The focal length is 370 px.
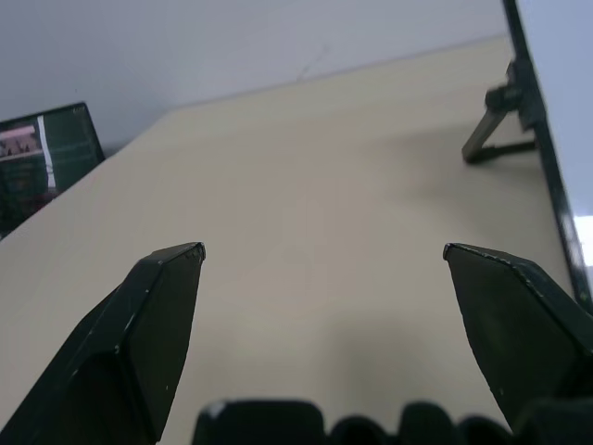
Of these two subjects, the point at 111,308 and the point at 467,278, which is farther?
the point at 467,278

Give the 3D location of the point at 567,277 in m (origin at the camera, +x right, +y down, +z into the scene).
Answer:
(0.121, 0.024, 0.161)

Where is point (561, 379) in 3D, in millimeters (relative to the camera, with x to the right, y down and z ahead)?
(46, 27, 62)

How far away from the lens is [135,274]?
0.07m

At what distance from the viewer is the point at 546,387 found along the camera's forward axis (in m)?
0.07

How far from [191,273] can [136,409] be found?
0.04 m

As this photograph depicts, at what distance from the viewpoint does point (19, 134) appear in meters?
0.66

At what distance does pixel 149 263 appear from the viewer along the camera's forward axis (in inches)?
2.97

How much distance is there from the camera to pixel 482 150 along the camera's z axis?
26.6 centimetres

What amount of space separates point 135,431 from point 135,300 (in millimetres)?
24

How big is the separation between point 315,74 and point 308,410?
0.65 m

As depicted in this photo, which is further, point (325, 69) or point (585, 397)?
point (325, 69)

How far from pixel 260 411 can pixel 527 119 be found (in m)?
0.20

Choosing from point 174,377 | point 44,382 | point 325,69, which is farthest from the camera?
point 325,69

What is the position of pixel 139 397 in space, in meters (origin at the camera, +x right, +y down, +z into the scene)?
(-0.027, 0.030, 0.063)

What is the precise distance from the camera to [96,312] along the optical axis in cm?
6.4

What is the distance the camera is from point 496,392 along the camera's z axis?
7.9cm

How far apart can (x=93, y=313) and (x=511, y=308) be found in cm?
8.1

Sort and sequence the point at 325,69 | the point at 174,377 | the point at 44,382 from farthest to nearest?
the point at 325,69 > the point at 174,377 > the point at 44,382

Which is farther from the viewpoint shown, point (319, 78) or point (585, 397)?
point (319, 78)

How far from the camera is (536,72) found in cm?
18.4

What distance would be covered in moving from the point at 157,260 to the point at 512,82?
0.20 meters

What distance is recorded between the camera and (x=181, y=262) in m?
0.09
